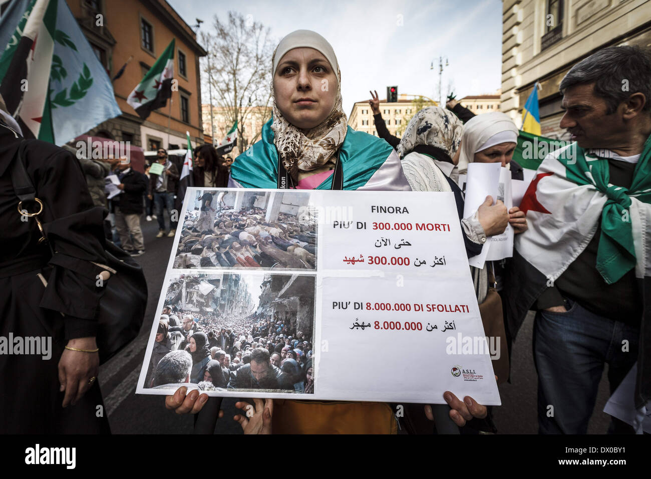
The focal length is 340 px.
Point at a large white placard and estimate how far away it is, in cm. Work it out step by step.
Pixel: (342, 290)
Edge pixels: (173, 251), (499, 347)
Size in pixels = sqrt((499 - 173)^2 + (347 - 251)^2) = 340 px
Actual size ≈ 69.7 cm
Distance from the camera = focal length * actual size / size in pixels = 340 * 69.7 / 340 = 69.7 cm
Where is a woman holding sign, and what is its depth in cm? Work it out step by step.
Pixel: (318, 167)
Edge pixels: (312, 33), (315, 431)
Size in pixels = sqrt((315 - 312)^2 + (431 - 33)^2) = 398 px
Actual size ≈ 104.0 cm
Distance from the camera = focal length * actual size / size in pixels = 340 * 104.0 / 398 = 88.8 cm
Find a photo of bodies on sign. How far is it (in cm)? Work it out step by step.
Pixel: (248, 231)
Edge pixels: (182, 232), (316, 231)
Size in pixels = sqrt((316 - 182)^2 + (232 - 231)^2) = 134 px
Actual size ≈ 29.0 cm
Distance from the camera = focal length * actual size / size in pixels = 340 * 29.0 / 134 = 73.6 cm
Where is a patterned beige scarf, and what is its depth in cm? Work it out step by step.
Pixel: (308, 140)
Edge pixels: (279, 154), (345, 119)
Size in pixels = sqrt((345 - 279)^2 + (154 - 119)^2) = 75 px
Actual size ≈ 20.2 cm
Distance from the camera = focal length * actual size / size in pixels = 340 * 20.2 / 75 = 91.6 cm
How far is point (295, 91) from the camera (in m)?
0.875
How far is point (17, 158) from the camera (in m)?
0.844
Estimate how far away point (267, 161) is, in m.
0.957
